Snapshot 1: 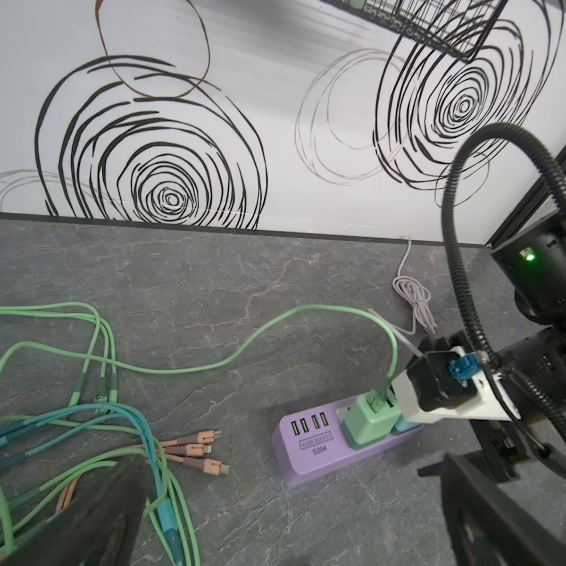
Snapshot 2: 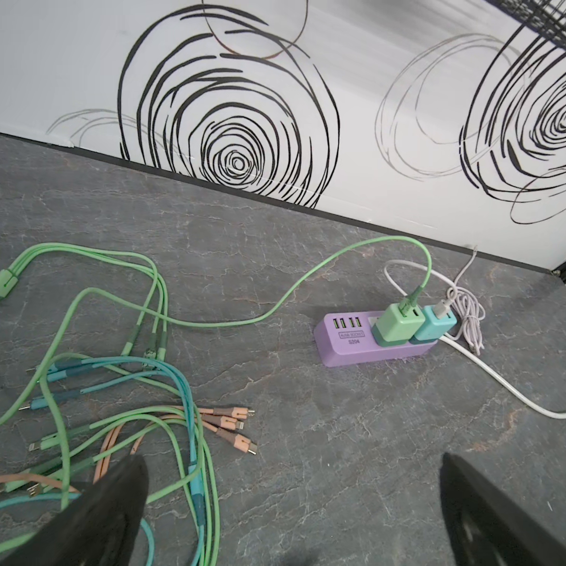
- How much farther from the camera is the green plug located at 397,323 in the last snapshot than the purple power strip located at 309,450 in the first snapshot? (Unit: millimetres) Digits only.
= 57
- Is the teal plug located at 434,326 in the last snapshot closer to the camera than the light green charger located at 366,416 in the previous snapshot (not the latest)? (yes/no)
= no
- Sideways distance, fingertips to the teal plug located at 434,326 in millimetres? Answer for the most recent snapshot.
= right: 163
